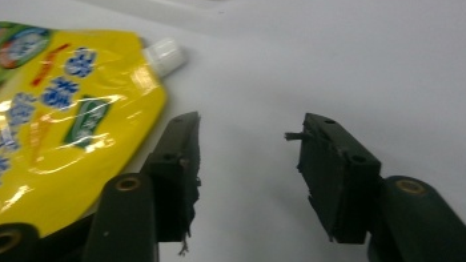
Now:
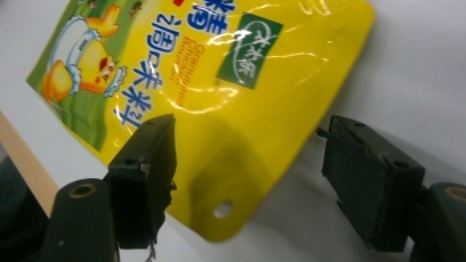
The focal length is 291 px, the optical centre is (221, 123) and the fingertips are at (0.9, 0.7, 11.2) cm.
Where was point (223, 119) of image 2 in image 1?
[66, 176]
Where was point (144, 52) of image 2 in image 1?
[3, 123]
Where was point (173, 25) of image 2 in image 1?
[30, 102]
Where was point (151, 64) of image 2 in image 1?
[8, 133]
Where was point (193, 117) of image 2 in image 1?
[44, 174]
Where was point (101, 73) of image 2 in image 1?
out of view
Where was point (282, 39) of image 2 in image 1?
[107, 115]
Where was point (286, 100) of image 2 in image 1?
[111, 159]
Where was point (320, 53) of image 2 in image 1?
[133, 123]
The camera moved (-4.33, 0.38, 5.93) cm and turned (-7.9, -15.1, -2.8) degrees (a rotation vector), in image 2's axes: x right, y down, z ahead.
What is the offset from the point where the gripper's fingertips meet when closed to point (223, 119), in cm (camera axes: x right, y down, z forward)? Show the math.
Match in image 1: (66, 176)
Lens distortion: small
Without the rotation = (66, 176) rotated by (7.9, 15.1, 2.8) degrees = (154, 127)
Shift in x = 154 - 223 = -69 px
Pixels from centre = 154 - 221 = -67 px
Depth = (focal length × move right - pixels from centre × move ahead) / shift = (291 × (-4.33) - (-67) × 5.93) / (-69) = (-1260.03 - (-397.31)) / (-69) = -862.72 / (-69) = 12.5 cm
Right of the camera = (x - centre x) × depth / focal length = (223 - 221) × 12.5 / 291 = 0.1 cm
Down from the camera = (y - centre y) × depth / focal length = (119 - 123) × 12.5 / 291 = -0.2 cm
From the fingertips = (right, down, depth) - fingertips = (0.1, -0.2, 12.5) - (0.9, 0.7, 11.2) = (-0.8, -0.9, 1.3) cm
If I closed now, would that point be between the fingertips? maybe
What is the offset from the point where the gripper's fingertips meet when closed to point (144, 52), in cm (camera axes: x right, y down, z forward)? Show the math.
Match in image 1: (3, 123)
Lens distortion: small, but there's too little parallax to triangulate reliably
Depth by eye ≈ 14.6 cm
Right of the camera = (x - centre x) × depth / focal length = (144 - 221) × 14.6 / 291 = -3.9 cm
Down from the camera = (y - centre y) × depth / focal length = (52 - 123) × 14.6 / 291 = -3.6 cm
From the fingertips = (right, down, depth) - fingertips = (-3.9, -3.6, 14.6) - (0.9, 0.7, 11.2) = (-4.8, -4.3, 3.4) cm
If I closed now, would that point be between the fingertips? no
